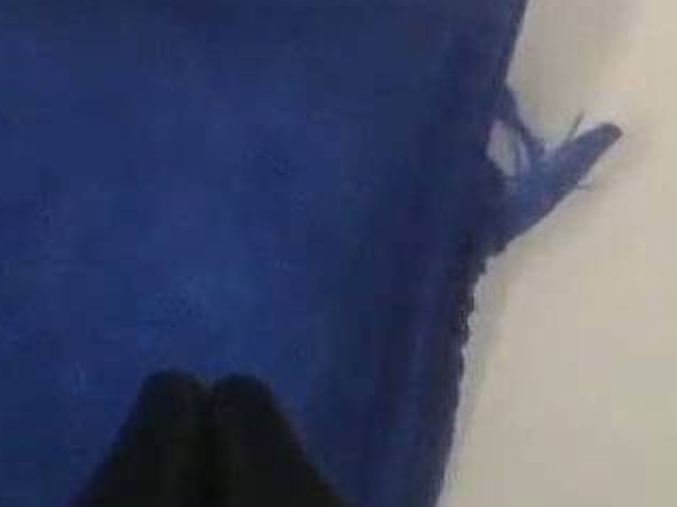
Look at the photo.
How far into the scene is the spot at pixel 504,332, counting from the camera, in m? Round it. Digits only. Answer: 0.16
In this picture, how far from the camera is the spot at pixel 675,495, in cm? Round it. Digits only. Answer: 16
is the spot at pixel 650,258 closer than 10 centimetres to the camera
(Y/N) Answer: N
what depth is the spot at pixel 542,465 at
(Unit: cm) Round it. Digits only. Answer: 16
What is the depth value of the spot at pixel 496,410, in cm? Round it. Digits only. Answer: 16
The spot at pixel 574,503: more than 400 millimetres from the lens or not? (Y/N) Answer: N
